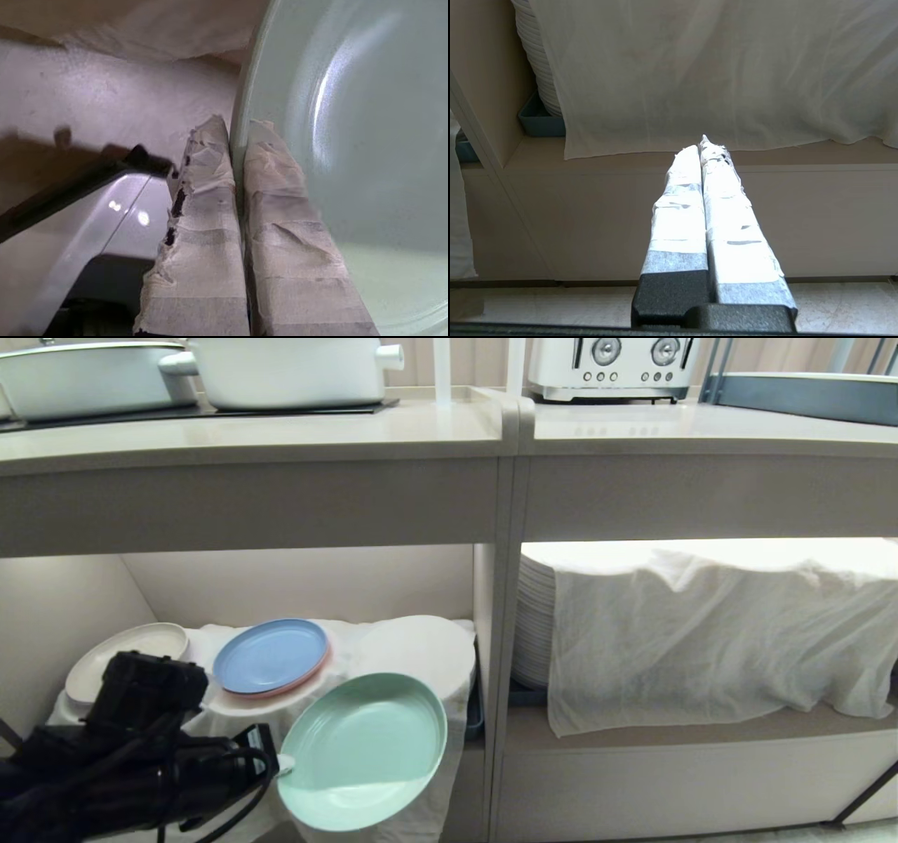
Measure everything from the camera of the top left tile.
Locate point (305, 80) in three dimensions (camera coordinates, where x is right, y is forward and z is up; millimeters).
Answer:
(27, 156, 29)

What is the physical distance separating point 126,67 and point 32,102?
0.491 feet

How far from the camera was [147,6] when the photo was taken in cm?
33.1

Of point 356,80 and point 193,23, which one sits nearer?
point 356,80

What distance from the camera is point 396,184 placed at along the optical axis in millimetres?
188

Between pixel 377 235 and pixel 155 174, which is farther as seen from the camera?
pixel 155 174

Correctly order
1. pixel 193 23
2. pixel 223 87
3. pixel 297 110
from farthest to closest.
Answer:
1. pixel 223 87
2. pixel 193 23
3. pixel 297 110

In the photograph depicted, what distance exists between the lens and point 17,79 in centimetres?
60.8

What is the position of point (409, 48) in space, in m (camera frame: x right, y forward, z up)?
(0.068, 0.173, 0.044)

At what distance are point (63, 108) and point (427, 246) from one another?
56.8 cm

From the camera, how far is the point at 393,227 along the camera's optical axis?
19.2 cm

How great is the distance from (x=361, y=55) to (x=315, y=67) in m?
0.021

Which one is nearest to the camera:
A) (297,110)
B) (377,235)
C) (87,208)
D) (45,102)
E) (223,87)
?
(297,110)

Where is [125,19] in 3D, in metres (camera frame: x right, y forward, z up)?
(-0.075, 0.346, 0.113)

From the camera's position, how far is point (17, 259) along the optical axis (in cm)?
43.5

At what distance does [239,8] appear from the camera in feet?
1.110

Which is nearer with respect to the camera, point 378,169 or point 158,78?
point 378,169

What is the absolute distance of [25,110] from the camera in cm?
62.6

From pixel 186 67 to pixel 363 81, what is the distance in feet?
1.964

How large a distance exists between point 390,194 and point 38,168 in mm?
577

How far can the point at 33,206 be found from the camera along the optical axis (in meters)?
0.454

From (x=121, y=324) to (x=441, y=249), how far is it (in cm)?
47.0

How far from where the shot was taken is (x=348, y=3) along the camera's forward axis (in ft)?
0.511
